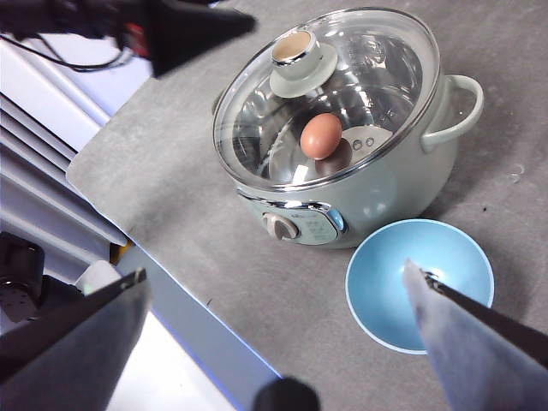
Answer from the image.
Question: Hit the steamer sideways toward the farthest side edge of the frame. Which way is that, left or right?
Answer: Left.

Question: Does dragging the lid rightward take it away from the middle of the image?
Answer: Yes.

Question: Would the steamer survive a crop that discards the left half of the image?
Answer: Yes.

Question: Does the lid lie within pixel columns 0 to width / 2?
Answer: No.

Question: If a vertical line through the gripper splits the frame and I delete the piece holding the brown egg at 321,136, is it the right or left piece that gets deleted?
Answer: Right.

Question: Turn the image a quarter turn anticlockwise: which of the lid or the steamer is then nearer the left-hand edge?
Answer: The lid.

